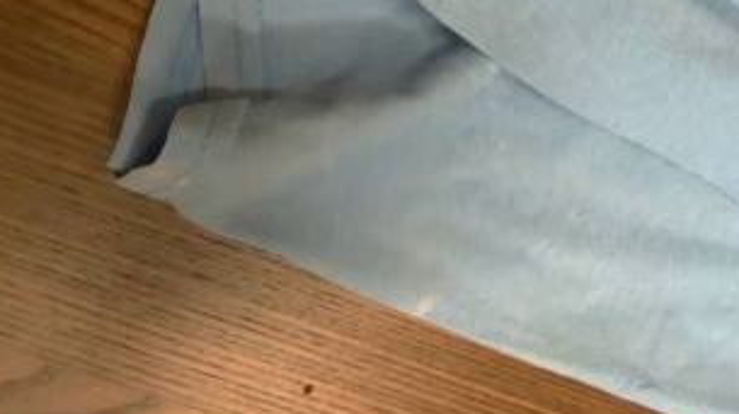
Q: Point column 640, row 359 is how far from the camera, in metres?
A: 0.241 metres
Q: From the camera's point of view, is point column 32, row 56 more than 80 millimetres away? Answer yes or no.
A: yes
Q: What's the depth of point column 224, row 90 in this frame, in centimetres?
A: 19.8 centimetres
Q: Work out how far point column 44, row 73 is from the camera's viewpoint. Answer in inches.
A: 7.6 inches
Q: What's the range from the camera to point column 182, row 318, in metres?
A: 0.223 metres
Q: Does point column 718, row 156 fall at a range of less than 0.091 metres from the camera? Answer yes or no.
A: no
